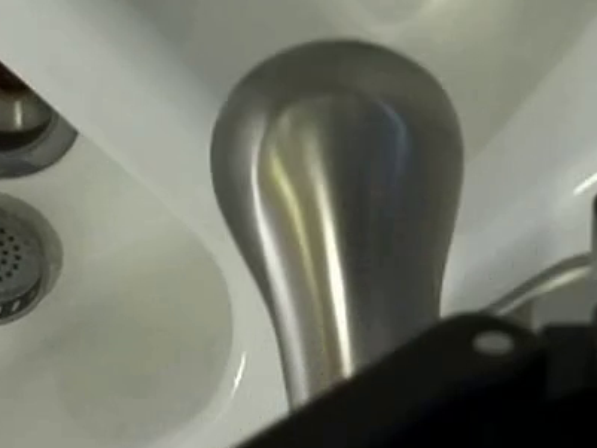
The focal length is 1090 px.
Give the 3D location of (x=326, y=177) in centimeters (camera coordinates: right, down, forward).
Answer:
(0.6, -0.9, 20.8)

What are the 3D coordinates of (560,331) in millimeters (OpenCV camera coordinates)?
(32, 13, 132)

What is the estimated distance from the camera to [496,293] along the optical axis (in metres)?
0.438

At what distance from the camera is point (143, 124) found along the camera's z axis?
45.0 cm

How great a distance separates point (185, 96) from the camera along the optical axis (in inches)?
17.65

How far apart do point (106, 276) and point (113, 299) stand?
0.055 feet

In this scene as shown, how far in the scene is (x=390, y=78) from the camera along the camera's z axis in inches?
8.51

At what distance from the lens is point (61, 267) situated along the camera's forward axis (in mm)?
699

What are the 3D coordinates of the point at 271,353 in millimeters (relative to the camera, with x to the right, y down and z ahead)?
(-11, 56, 492)

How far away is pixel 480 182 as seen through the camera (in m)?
0.461

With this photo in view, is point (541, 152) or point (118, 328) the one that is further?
point (118, 328)

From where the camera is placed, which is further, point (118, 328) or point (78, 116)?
point (118, 328)

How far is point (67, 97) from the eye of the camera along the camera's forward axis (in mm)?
449

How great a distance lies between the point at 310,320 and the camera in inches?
8.27

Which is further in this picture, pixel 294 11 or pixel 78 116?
pixel 294 11

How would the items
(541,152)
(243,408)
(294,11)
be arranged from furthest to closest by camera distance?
(294,11) → (243,408) → (541,152)

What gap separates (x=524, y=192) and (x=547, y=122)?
0.044m

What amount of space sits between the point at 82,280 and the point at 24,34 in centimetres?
28.6

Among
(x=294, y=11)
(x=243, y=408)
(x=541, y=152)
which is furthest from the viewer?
(x=294, y=11)

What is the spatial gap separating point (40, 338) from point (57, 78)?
29.5 cm

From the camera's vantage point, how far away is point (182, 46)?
0.459m

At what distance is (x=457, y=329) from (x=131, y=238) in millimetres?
574

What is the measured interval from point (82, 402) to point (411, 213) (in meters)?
0.444
